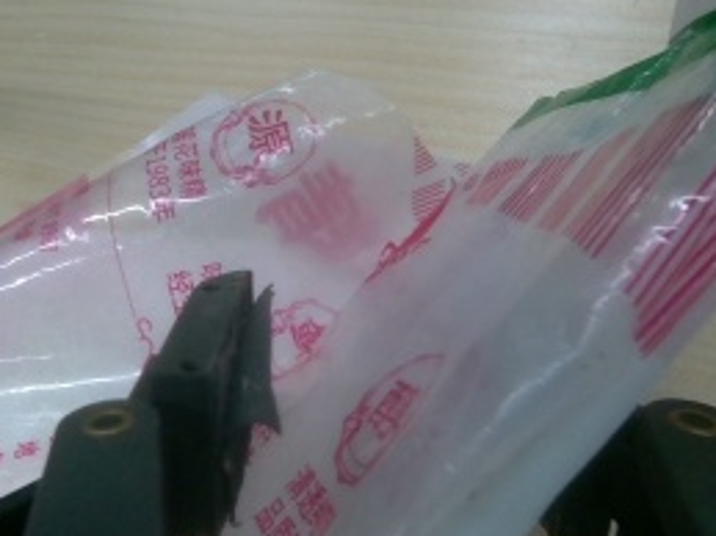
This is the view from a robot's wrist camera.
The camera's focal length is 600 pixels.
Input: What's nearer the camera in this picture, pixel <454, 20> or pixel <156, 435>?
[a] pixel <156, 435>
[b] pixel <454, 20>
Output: a
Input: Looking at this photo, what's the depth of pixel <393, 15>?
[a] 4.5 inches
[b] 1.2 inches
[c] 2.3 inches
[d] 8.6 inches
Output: d
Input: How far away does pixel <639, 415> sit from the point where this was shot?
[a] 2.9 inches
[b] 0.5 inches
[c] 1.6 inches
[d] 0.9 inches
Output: a
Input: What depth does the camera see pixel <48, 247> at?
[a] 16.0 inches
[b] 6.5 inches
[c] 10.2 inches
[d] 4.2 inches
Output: b
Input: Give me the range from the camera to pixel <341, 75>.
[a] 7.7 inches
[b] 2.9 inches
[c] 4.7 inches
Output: a
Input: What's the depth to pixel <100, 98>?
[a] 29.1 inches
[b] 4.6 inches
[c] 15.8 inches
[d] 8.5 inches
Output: d
